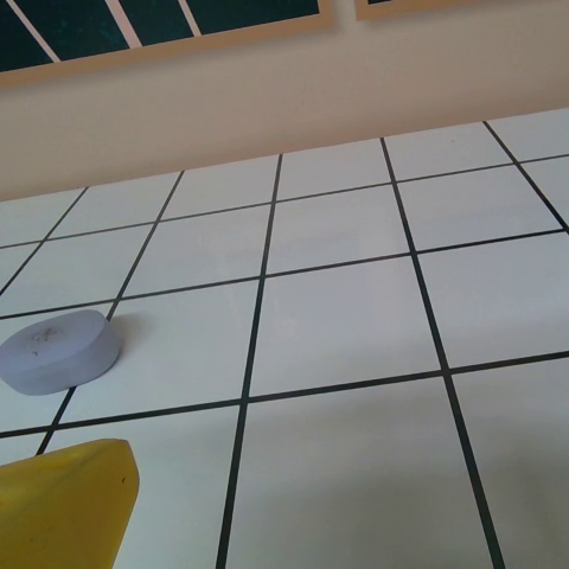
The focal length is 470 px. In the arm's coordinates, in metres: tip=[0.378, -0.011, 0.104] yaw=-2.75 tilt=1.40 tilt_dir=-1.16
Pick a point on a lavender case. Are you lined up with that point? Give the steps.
Lavender case: at (53, 350)
Going straight down, the gripper lands: below the picture
Offset right in the picture ~ -0.172 m
Offset up in the picture ~ 0.123 m
Picture right, in the arm's axes = (cos(yaw), sin(yaw)) = (cos(-2.75), sin(-2.75)) = (-0.924, -0.382)
Picture up, in the arm's axes = (-sin(yaw), cos(yaw)) = (0.382, -0.924)
Move = offset right * picture right + offset up * picture up = -0.172 * (-0.924, -0.382) + 0.123 * (0.382, -0.924) = (0.206, -0.048) m
Target = tip + move = (0.378, -0.011) + (0.206, -0.048) = (0.584, -0.059) m
Distance to move = sqrt(0.206**2 + (-0.048)**2) = 0.212 m
Lined up (within 0.02 m)? 0.212 >= 0.02, so no
